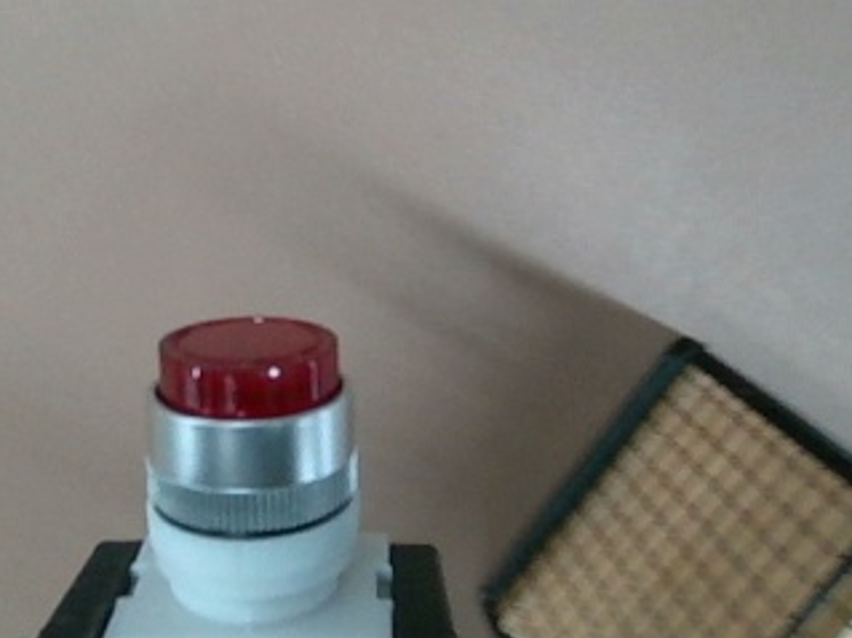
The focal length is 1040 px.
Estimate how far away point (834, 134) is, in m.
0.450
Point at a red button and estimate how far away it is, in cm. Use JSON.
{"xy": [249, 367], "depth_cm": 12.6}
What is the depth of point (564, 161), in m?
0.439
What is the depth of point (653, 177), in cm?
44.5
